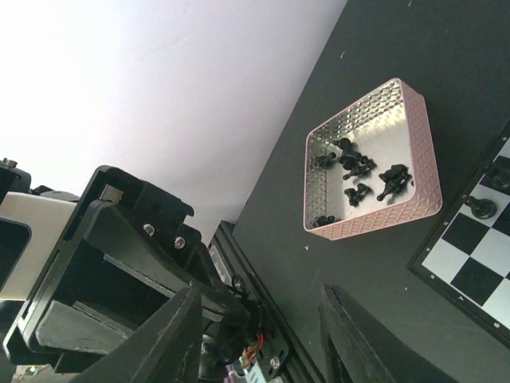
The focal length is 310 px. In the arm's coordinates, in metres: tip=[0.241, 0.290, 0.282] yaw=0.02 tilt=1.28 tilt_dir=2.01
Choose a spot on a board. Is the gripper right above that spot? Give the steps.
Board: pixel (463, 261)
Spot straight below the gripper: right of the picture
Gap right in the picture ≈ -0.032 m
Gap up in the picture ≈ 0.087 m
Picture right, in the arm's axes = (cos(yaw), sin(yaw)) = (cos(0.02), sin(0.02)) = (1.000, 0.020)
Picture up, in the arm's axes = (-sin(yaw), cos(yaw)) = (-0.020, 1.000)
Move = gap right × picture right + gap up × picture up = -0.032 × (1.000, 0.020) + 0.087 × (-0.020, 1.000) = (-0.034, 0.086) m
New position = tip + move = (0.241, 0.290) + (-0.034, 0.086) = (0.207, 0.376) m
Distance to move = √((-0.034)² + 0.086²) = 0.092 m
Lined up (within 0.02 m)? 0.092 ≥ 0.02, so no
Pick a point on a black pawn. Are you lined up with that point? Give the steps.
Black pawn: pixel (484, 209)
Spot straight below the gripper: right of the picture
Gap right in the picture ≈ 0.004 m
Gap up in the picture ≈ 0.121 m
Picture right, in the arm's axes = (cos(yaw), sin(yaw)) = (cos(0.02), sin(0.02)) = (1.000, 0.020)
Picture up, in the arm's axes = (-sin(yaw), cos(yaw)) = (-0.020, 1.000)
Move = gap right × picture right + gap up × picture up = 0.004 × (1.000, 0.020) + 0.121 × (-0.020, 1.000) = (0.002, 0.121) m
New position = tip + move = (0.241, 0.290) + (0.002, 0.121) = (0.243, 0.411) m
Distance to move = √(0.002² + 0.121²) = 0.121 m
Lined up (within 0.02 m)? 0.121 ≥ 0.02, so no
